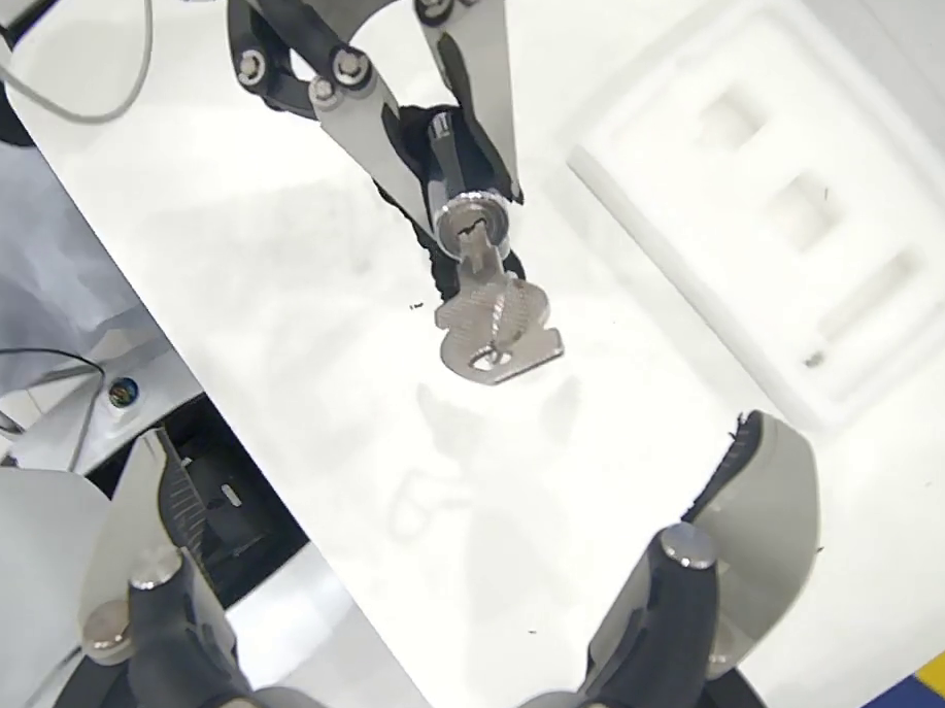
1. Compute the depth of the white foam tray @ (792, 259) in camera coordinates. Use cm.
Depth: 37.5 centimetres.
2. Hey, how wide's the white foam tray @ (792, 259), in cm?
The white foam tray @ (792, 259): about 21.7 centimetres.
